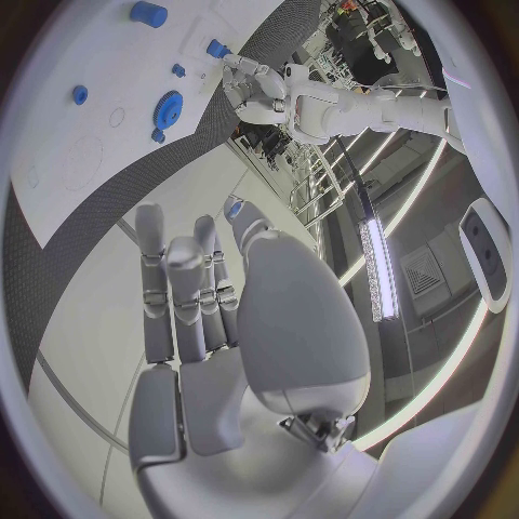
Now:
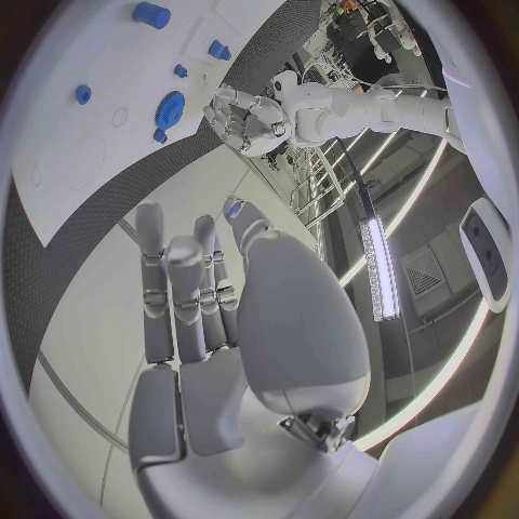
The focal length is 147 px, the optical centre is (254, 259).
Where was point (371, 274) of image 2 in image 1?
[370, 273]
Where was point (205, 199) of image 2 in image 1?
[204, 199]
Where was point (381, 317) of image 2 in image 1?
[380, 317]
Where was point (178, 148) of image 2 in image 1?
[177, 148]
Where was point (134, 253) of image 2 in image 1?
[134, 254]
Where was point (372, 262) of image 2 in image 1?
[371, 261]
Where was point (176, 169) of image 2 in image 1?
[175, 169]
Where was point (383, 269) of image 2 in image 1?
[382, 269]
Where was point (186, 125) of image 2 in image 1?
[184, 125]
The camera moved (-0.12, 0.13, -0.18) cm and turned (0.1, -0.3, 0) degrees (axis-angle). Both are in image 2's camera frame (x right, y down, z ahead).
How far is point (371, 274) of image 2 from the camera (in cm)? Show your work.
Same point in image 1: (370, 273)
Lens distortion: too large to triangulate
Depth ≈ 52.6 cm
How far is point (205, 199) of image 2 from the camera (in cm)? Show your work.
Same point in image 1: (204, 199)
Lens distortion: too large to triangulate
Depth ≈ 130.3 cm
